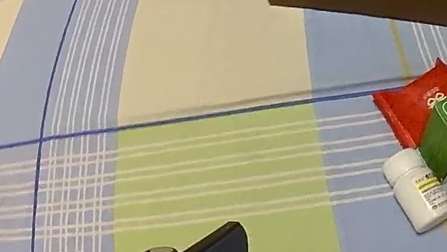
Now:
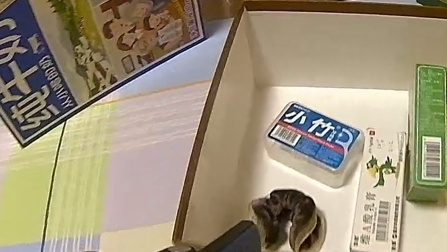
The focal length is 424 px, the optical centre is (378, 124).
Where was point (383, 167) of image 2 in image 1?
out of view
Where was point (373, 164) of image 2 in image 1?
out of view
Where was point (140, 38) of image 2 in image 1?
out of view
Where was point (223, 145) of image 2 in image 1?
out of view
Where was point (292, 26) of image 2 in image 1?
out of view
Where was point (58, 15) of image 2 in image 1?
out of view
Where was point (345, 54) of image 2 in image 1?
out of view
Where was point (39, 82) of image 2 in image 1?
out of view
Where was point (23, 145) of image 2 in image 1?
out of view
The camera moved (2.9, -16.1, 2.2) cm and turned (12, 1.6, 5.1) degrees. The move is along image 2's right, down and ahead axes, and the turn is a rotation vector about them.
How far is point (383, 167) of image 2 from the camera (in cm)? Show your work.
Same point in image 1: out of view, so can't triangulate
Estimated depth ≈ 37.9 cm
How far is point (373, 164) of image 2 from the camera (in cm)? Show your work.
Same point in image 1: out of view, so can't triangulate
Estimated depth ≈ 38.0 cm
